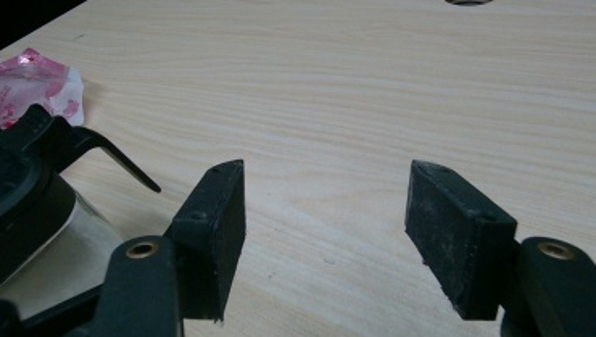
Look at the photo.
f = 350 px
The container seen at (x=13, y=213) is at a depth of 115mm.
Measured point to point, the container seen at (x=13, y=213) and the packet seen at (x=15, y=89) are 233mm apart.
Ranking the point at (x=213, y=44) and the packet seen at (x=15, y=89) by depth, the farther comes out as the point at (x=213, y=44).
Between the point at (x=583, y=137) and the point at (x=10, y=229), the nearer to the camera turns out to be the point at (x=10, y=229).
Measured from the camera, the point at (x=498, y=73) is 245mm away.
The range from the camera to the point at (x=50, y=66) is 349mm.
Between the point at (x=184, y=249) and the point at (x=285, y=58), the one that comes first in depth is the point at (x=184, y=249).
